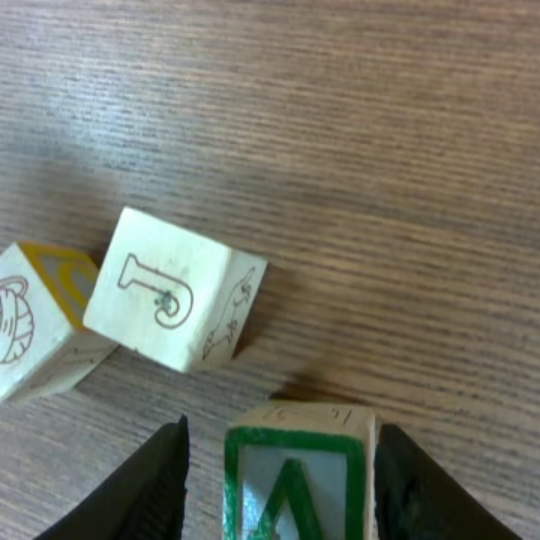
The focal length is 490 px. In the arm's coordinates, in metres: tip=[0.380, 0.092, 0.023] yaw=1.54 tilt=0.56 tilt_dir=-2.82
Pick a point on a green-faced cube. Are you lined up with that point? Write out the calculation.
Green-faced cube: at (297, 482)
Going straight down, the gripper lands at: (280, 447)
Gap right in the image ~ 0.004 m
Gap up in the image ~ -0.005 m
Image right, in the arm's axes = (cos(yaw), sin(yaw)) = (cos(1.54), sin(1.54)) = (0.031, 1.000)
Image up, in the arm's axes = (-sin(yaw), cos(yaw)) = (-1.000, 0.031)
Move = gap right * image right + gap up * image up = 0.004 * (0.031, 1.000) + (-0.005) * (-1.000, 0.031) = (0.005, 0.004) m
Goal = tip + move = (0.380, 0.092) + (0.005, 0.004) = (0.385, 0.096) m
Length of the move = sqrt(0.005**2 + 0.004**2) = 0.006 m
Lined up (within 0.02 m)? 0.006 < 0.02, so yes
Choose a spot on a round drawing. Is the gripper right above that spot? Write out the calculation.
Round drawing: at (5, 315)
Going straight down, the gripper lands at: (280, 447)
Gap right in the image ~ -0.072 m
Gap up in the image ~ 0.025 m
Image right, in the arm's axes = (cos(yaw), sin(yaw)) = (cos(1.54), sin(1.54)) = (0.031, 1.000)
Image up, in the arm's axes = (-sin(yaw), cos(yaw)) = (-1.000, 0.031)
Move = gap right * image right + gap up * image up = -0.072 * (0.031, 1.000) + 0.025 * (-1.000, 0.031) = (-0.027, -0.071) m
Goal = tip + move = (0.380, 0.092) + (-0.027, -0.071) = (0.353, 0.021) m
Length of the move = sqrt((-0.027)**2 + (-0.071)**2) = 0.076 m
Lined up (within 0.02 m)? 0.076 >= 0.02, so no
